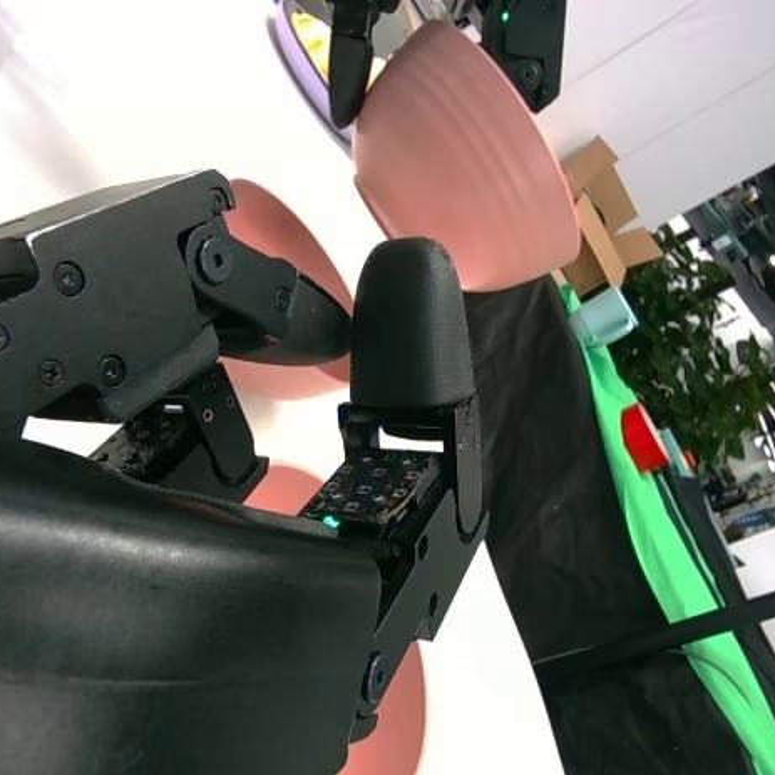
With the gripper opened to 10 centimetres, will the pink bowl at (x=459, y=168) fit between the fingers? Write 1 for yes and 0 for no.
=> 1
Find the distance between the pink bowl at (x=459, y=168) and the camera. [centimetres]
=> 26.7 centimetres.
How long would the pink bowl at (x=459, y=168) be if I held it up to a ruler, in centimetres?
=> 11.0 centimetres.
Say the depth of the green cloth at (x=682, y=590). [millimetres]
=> 833 millimetres.
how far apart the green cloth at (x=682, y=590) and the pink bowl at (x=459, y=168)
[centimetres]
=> 73.8 centimetres.
